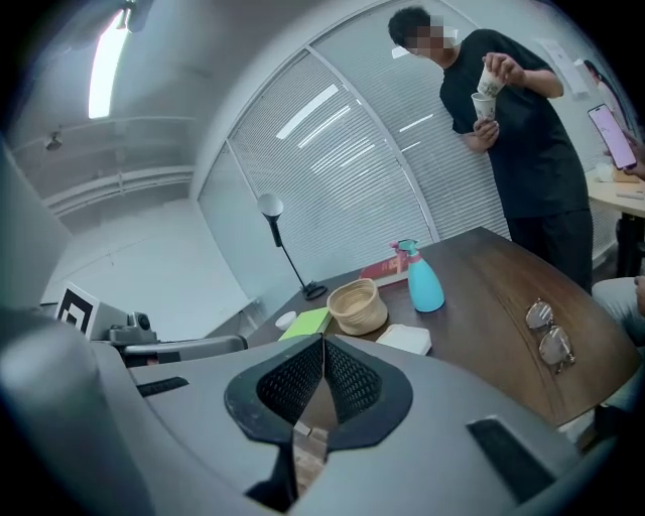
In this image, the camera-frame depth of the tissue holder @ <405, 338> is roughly 24.8cm.
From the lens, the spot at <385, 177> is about 76.6cm away.
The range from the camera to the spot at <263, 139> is 100.0cm.
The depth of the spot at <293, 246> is 123.9cm.
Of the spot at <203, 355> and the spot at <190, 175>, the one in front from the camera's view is the spot at <203, 355>.
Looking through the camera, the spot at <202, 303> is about 152.8cm away.
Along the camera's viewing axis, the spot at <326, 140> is 82.4cm out.
